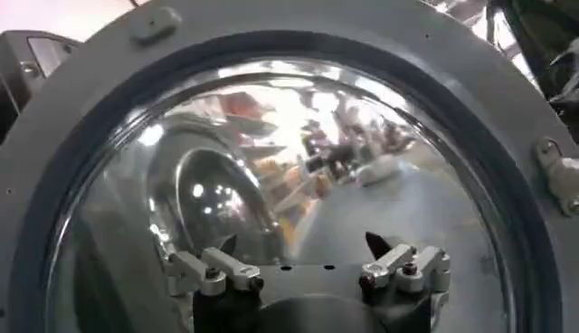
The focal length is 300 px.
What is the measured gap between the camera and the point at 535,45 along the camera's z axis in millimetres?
1025

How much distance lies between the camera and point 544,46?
102.1cm
